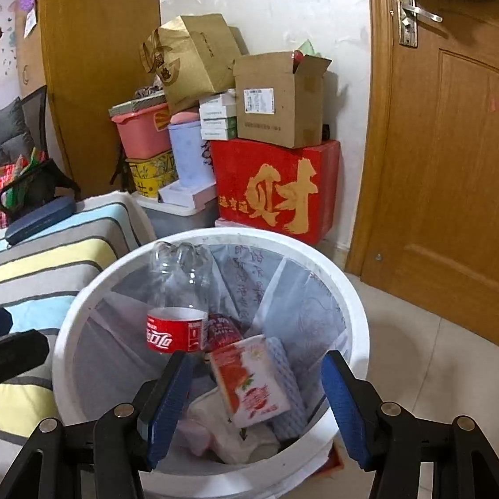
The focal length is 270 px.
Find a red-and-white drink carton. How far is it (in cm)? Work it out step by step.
Pixel: (251, 381)
Opposite edges: (221, 392), (278, 372)
Span in the image = √((278 − 221)² + (392 − 372)²) = 60 px
True span ≈ 5.2 cm
Depth = focal length × true span ÷ span in the image = 270 × 5.2 ÷ 60 = 23.4 cm
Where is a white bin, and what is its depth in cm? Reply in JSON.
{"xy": [96, 296], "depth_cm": 21.9}
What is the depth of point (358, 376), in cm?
14.5
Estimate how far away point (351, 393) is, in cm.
8.3
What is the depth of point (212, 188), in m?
0.93
